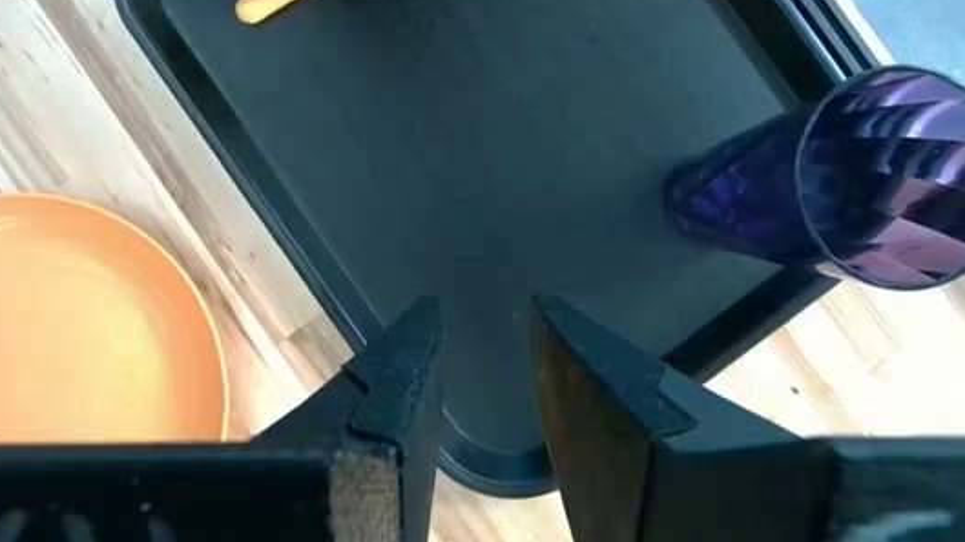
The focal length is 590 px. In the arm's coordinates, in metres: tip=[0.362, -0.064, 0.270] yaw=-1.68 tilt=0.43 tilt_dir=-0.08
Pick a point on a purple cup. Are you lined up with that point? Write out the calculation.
Purple cup: at (891, 181)
Where the gripper would land: (458, 275)
Error right in the picture ≈ 0.192 m
Error up in the picture ≈ 0.045 m
Picture right, in the arm's axes = (cos(yaw), sin(yaw)) = (cos(-1.68), sin(-1.68)) = (-0.109, -0.994)
Picture up, in the arm's axes = (-sin(yaw), cos(yaw)) = (0.994, -0.109)
Move = error right · picture right + error up · picture up = 0.192 · (-0.109, -0.994) + 0.045 · (0.994, -0.109) = (0.024, -0.196) m
New position = tip + move = (0.362, -0.064) + (0.024, -0.196) = (0.386, -0.260) m
Length of the move = √(0.024² + (-0.196)²) = 0.197 m
Lined up (within 0.02 m)? 0.197 ≥ 0.02, so no
